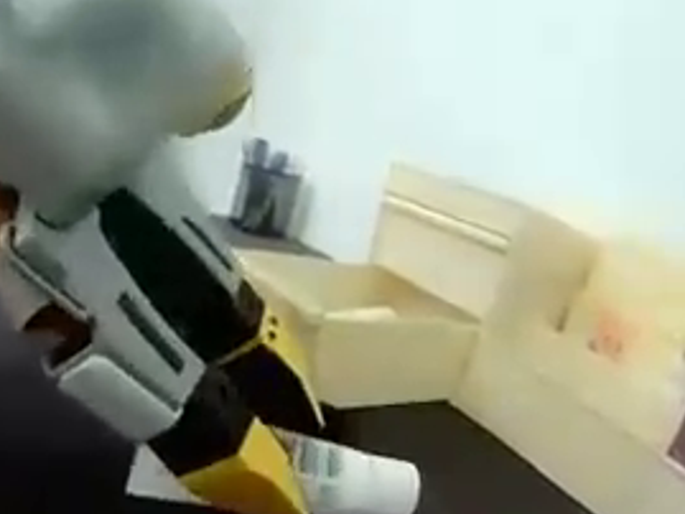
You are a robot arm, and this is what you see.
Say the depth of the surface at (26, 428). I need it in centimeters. About 18.2 cm.
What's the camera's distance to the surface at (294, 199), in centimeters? About 83.2 cm.
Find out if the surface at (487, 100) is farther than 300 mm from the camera Yes.
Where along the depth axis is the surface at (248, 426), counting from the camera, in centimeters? About 15.4 cm.
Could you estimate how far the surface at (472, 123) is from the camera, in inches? About 25.2 in.
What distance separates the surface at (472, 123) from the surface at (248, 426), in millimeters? About 565 mm.
